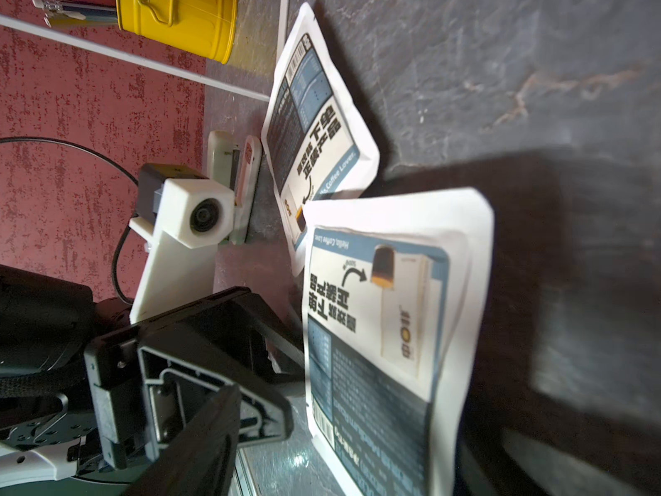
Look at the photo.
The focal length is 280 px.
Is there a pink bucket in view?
No
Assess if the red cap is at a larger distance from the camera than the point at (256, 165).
No red cap in this image
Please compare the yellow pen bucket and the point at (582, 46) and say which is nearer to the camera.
The point at (582, 46)
